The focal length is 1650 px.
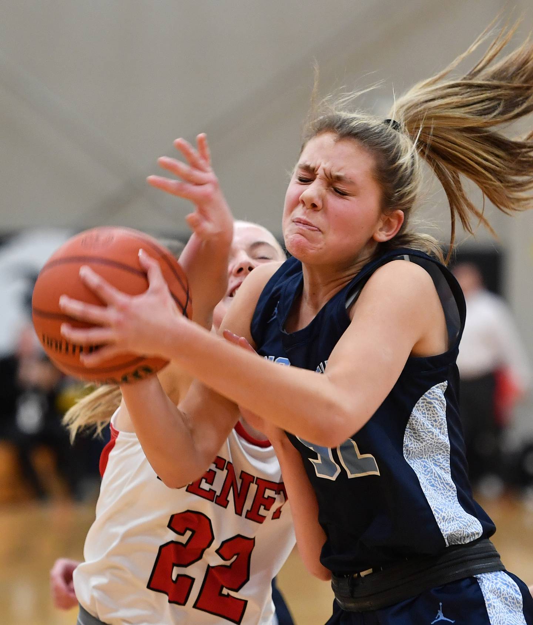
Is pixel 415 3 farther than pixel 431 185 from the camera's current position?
Yes

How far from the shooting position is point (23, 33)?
20.0 metres

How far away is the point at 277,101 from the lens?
2128 cm

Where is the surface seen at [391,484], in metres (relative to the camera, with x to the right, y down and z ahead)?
(0.30, 0.41, 3.95)

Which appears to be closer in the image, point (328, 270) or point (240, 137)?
point (328, 270)

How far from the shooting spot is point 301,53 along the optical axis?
21328 mm

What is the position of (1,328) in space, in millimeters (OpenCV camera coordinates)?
(-2967, 178, 18422)

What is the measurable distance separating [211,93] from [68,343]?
58.6 feet

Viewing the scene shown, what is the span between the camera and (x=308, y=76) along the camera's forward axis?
2128cm

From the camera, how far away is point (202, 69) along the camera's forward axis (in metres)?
21.1

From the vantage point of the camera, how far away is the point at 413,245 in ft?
14.5

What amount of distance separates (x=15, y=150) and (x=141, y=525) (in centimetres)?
1567

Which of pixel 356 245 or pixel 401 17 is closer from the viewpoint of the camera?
pixel 356 245

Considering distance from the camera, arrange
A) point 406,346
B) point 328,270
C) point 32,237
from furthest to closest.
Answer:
point 32,237, point 328,270, point 406,346

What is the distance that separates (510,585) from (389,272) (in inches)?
33.7

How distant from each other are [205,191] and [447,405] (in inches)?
32.3

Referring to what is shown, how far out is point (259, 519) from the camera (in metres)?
4.98

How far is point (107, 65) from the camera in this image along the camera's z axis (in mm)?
20625

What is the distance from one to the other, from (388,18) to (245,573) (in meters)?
17.3

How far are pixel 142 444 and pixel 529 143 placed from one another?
1585 mm

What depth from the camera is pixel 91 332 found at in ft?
10.6

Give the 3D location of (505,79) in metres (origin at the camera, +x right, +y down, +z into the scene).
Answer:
(0.74, -0.72, 5.09)

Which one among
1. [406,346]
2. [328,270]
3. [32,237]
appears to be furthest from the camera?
[32,237]
